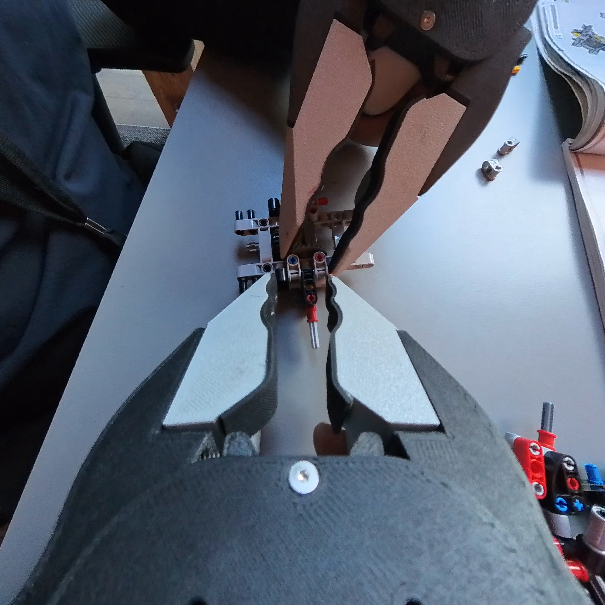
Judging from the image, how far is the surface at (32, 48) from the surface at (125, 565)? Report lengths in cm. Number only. 27.8
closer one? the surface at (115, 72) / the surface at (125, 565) surface at (125, 565)
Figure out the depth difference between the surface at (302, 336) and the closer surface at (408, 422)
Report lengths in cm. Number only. 9.8
